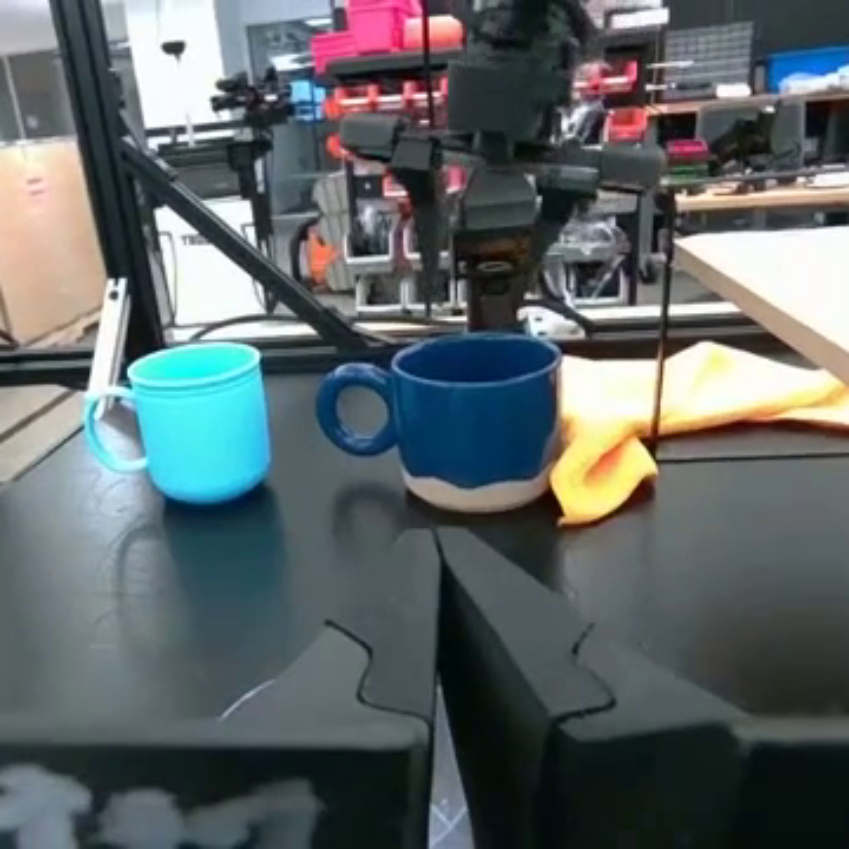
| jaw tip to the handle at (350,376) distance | 41.0 cm |
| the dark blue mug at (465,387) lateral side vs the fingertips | right |
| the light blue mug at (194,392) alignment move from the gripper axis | left 11.3 cm, then down 9.2 cm |
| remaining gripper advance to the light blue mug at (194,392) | 35.6 cm |
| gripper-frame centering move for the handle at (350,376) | left 1.7 cm, then down 9.4 cm |
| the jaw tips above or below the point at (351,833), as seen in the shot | above |
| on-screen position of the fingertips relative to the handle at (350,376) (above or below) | below |
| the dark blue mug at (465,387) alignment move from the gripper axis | right 5.0 cm, then down 7.8 cm |
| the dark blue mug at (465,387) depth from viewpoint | 43.7 cm |
